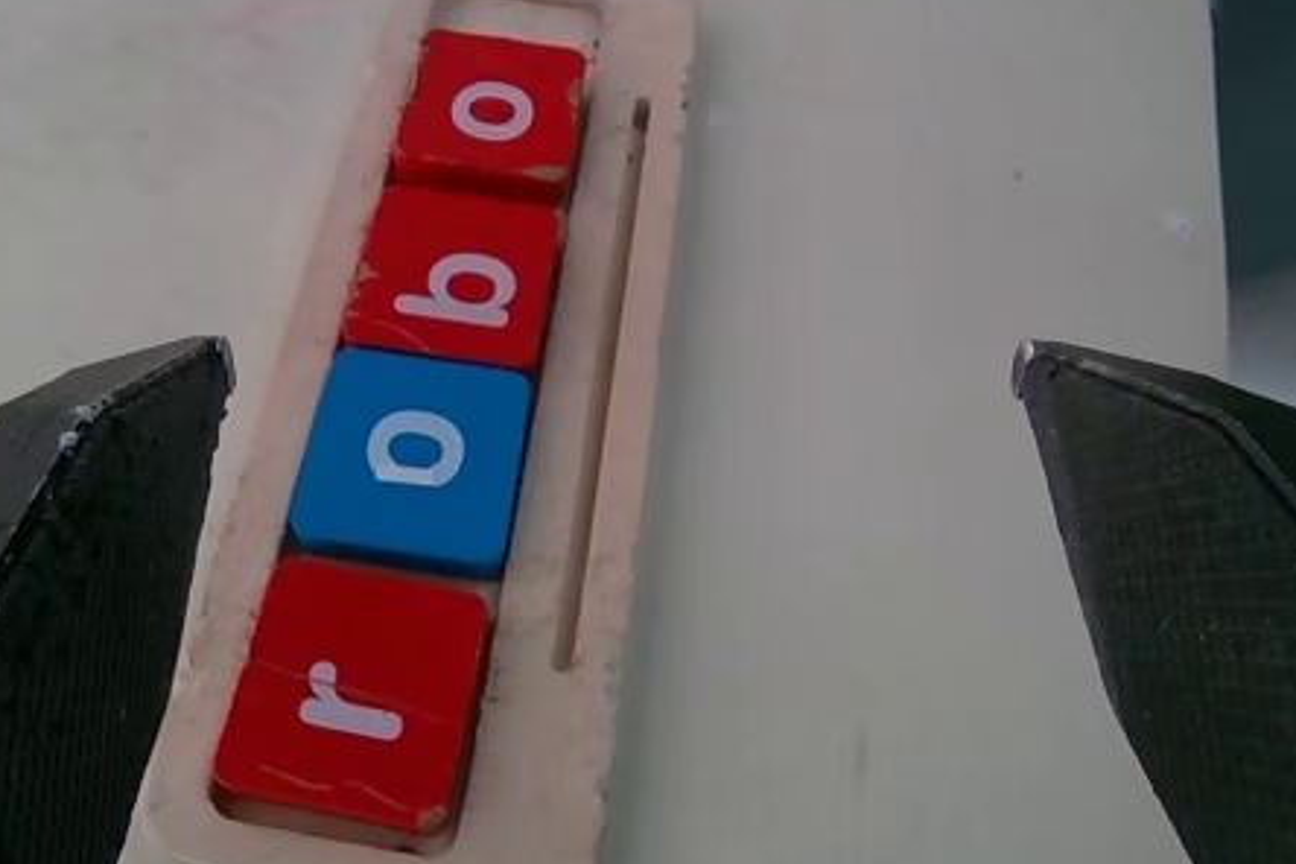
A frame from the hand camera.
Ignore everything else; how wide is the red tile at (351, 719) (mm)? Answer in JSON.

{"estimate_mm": 30}

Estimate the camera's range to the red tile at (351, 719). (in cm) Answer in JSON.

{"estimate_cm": 14.7}

